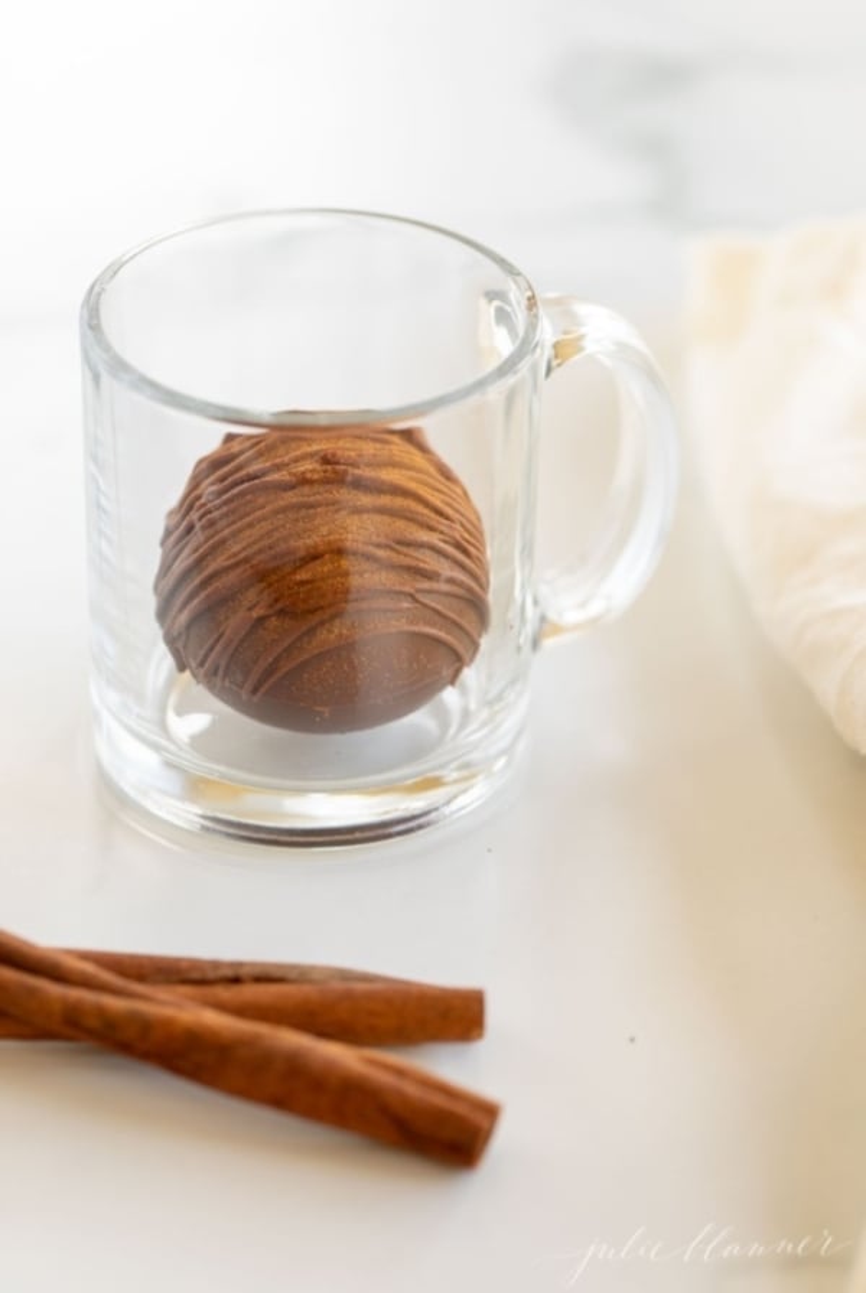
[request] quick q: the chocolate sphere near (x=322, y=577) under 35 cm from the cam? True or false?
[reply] false
